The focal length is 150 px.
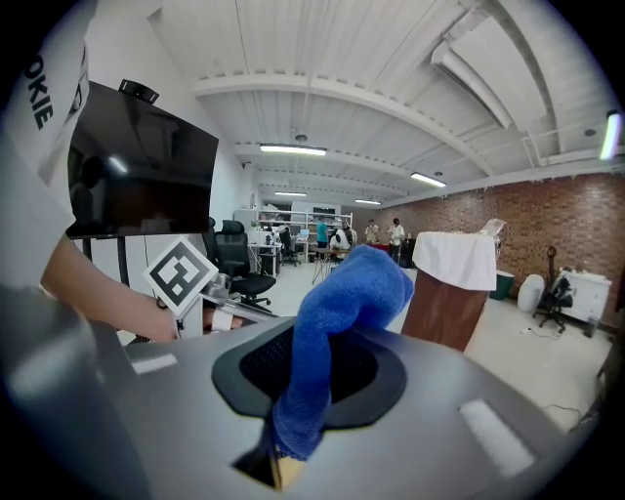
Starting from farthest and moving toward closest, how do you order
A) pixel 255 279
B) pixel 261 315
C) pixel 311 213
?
1. pixel 311 213
2. pixel 255 279
3. pixel 261 315

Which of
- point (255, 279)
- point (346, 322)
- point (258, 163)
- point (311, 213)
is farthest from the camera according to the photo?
point (311, 213)

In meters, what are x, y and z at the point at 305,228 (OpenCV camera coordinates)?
(-0.298, -0.569, 4.788)

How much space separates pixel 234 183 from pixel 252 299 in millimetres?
2787

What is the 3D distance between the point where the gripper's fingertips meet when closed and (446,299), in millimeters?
825

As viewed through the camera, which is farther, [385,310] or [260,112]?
[260,112]

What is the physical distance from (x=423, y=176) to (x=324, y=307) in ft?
13.174

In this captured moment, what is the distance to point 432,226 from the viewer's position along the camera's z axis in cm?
393.7

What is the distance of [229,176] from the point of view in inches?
108.12

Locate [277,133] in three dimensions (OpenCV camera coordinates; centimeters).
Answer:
(-70.2, -216.1, 239.9)

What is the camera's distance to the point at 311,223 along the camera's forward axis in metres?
4.744

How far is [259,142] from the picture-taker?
8.720 feet

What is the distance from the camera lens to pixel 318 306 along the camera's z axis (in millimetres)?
74

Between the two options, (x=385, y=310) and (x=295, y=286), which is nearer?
(x=385, y=310)

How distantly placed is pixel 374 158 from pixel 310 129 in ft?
5.806

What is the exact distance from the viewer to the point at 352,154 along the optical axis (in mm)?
3108

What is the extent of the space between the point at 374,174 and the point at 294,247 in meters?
3.249

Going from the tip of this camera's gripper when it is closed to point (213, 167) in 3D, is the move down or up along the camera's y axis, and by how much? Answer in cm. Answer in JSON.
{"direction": "up", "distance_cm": 60.9}

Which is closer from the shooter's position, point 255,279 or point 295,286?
point 255,279

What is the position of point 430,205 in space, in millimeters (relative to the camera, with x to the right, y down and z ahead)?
(3798, -1305, 4020)

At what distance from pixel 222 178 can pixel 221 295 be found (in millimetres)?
3157

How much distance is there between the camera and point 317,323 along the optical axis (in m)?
0.071

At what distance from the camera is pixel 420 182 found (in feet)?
12.560

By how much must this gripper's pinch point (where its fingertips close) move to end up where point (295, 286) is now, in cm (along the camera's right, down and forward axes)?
(-35.3, 73.6, 263.7)

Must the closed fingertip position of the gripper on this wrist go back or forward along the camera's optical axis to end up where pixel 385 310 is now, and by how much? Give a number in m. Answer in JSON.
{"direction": "back", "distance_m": 0.026}

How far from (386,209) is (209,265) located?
6.425 m

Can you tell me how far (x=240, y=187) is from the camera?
351.0 cm
